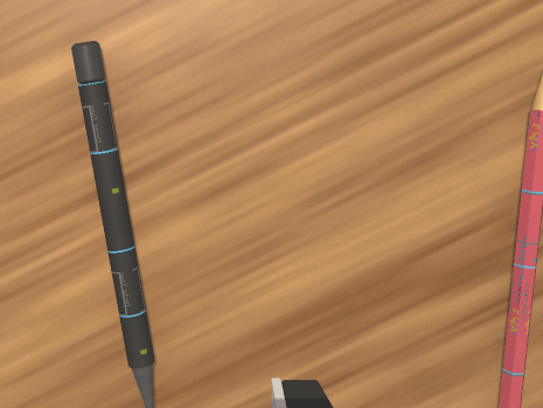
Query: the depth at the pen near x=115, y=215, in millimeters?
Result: 232
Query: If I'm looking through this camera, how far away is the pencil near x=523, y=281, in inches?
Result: 9.9
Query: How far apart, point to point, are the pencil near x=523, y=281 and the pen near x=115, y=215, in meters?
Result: 0.128
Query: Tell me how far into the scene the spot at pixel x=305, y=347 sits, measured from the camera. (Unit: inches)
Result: 10.1
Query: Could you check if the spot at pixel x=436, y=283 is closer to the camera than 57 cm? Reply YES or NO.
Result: YES
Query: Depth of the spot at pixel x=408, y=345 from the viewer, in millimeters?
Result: 258
